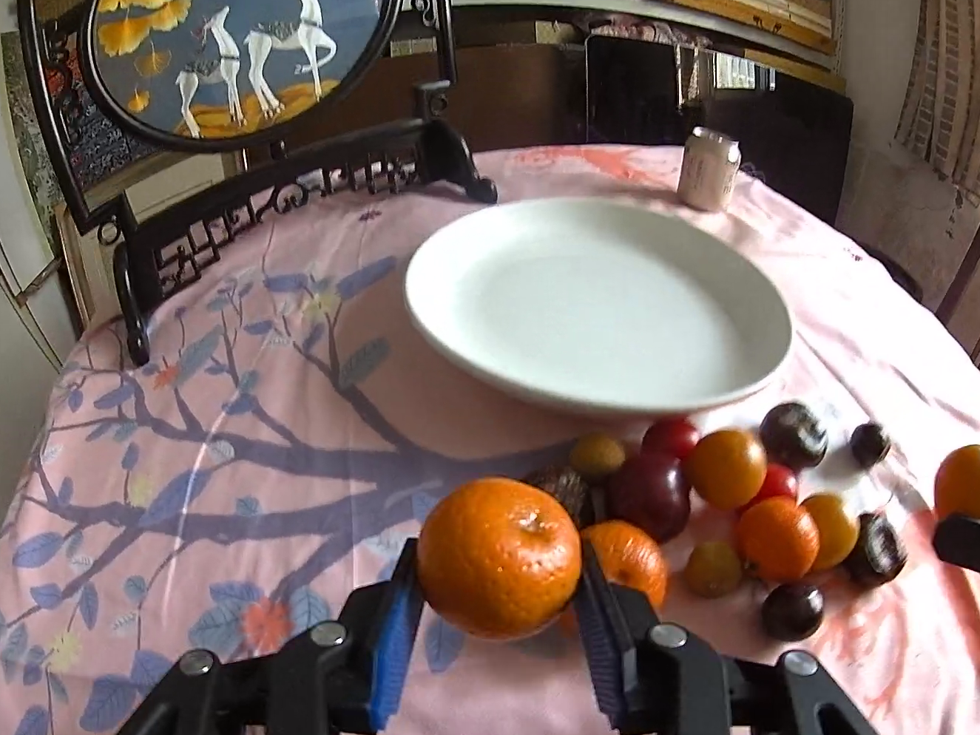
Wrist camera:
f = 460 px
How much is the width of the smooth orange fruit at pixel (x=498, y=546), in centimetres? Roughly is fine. 4
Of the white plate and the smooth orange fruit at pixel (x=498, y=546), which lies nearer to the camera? smooth orange fruit
